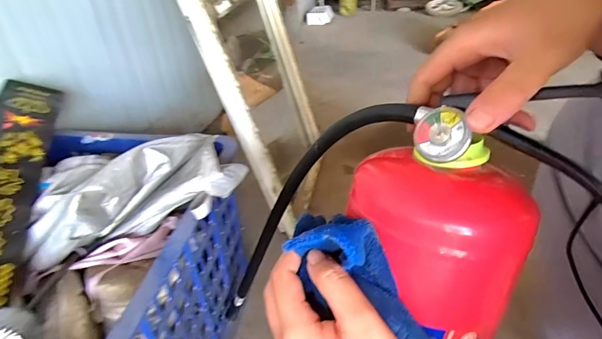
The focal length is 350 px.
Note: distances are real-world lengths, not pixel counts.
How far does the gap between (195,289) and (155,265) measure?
0.121m

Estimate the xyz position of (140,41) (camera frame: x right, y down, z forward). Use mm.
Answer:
(-419, -333, 933)

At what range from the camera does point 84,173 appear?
0.445 meters

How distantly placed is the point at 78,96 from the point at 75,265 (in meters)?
0.422

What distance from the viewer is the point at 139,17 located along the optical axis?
89.0 centimetres

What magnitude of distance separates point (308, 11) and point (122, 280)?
2624 mm

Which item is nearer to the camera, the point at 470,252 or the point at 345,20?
the point at 470,252

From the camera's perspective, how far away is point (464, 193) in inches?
8.55

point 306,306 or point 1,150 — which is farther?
point 1,150

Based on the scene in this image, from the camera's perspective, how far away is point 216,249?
48.8cm

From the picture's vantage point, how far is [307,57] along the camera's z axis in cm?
199.5

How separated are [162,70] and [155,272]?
83.4 centimetres

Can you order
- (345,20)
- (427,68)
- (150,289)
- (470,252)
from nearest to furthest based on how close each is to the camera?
(470,252), (427,68), (150,289), (345,20)

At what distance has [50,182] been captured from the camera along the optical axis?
0.415 metres

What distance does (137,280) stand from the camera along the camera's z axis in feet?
1.162

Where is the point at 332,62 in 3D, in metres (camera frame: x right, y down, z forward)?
(0.175, -0.594, 1.959)

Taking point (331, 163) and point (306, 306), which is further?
point (331, 163)

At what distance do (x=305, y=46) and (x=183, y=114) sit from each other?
121.9cm

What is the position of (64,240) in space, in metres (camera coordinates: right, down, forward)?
(-0.231, 0.070, 0.349)

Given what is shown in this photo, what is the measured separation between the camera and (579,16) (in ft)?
0.616

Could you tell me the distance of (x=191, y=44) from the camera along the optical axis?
3.347 ft

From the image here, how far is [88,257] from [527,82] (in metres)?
0.420

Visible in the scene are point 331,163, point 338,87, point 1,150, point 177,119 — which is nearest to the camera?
point 1,150
